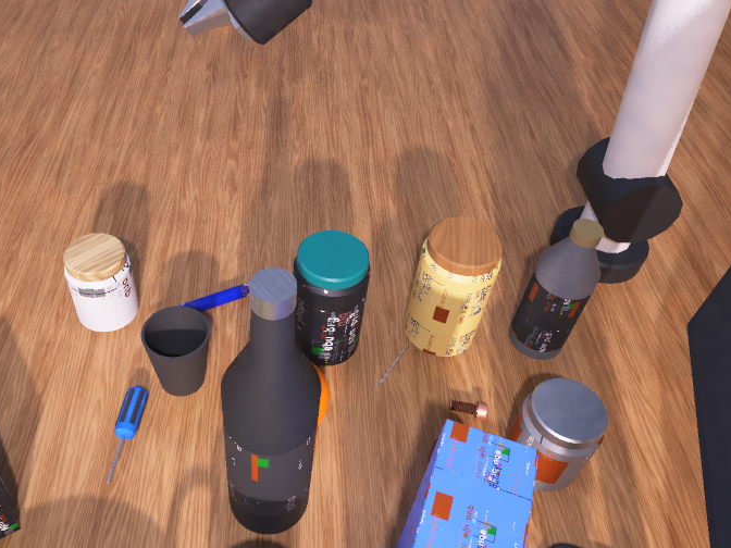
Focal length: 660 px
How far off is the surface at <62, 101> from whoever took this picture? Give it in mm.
1034 mm
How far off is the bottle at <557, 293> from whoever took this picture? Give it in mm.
708 mm
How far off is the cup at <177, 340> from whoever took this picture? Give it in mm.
702 mm
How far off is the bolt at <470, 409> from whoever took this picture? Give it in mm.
713 mm
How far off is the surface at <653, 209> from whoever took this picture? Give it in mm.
805 mm
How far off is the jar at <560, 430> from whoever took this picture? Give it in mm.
609 mm
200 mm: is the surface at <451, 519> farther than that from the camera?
yes
